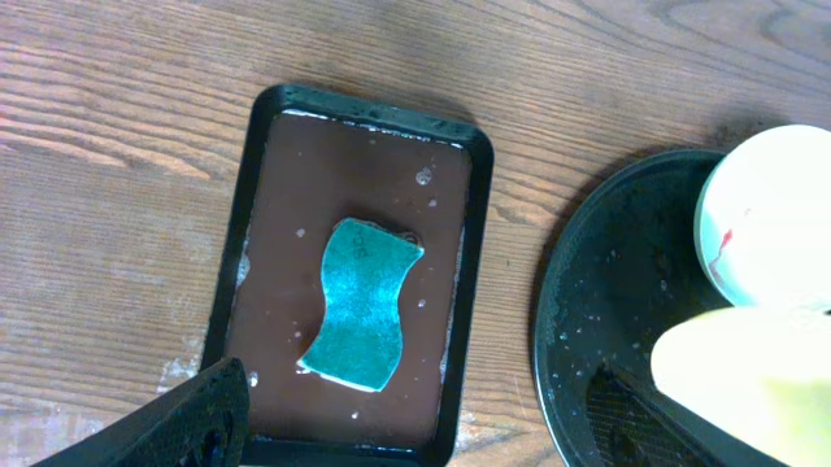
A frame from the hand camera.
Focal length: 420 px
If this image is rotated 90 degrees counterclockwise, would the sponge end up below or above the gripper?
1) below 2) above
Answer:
1
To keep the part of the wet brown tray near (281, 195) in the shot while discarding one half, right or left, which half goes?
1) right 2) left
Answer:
1
